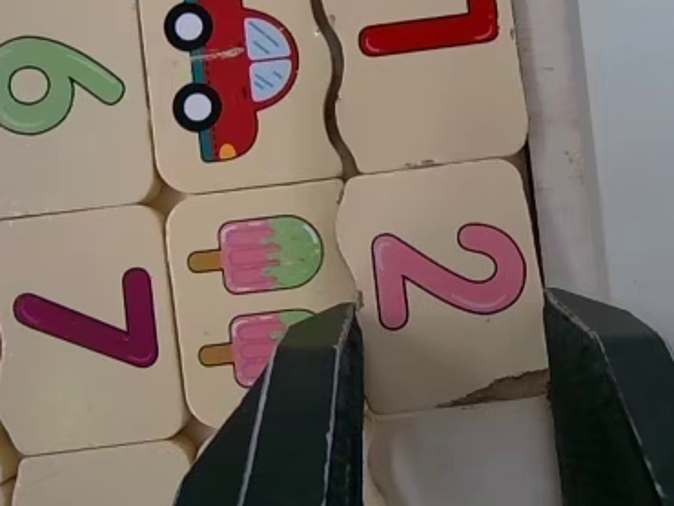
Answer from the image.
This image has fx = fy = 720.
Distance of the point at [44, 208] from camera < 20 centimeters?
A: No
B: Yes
B: Yes

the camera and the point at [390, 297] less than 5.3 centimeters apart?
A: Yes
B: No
B: No

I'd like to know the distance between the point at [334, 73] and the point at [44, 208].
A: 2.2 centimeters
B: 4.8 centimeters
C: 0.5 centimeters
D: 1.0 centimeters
B: 4.8 centimeters

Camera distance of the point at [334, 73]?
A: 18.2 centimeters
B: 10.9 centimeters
B: 10.9 centimeters

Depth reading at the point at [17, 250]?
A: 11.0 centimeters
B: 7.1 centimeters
A: 11.0 centimeters

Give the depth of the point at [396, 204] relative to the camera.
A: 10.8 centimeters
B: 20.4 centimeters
A: 10.8 centimeters

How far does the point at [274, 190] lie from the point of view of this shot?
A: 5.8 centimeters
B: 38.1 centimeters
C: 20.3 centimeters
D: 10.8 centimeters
D: 10.8 centimeters

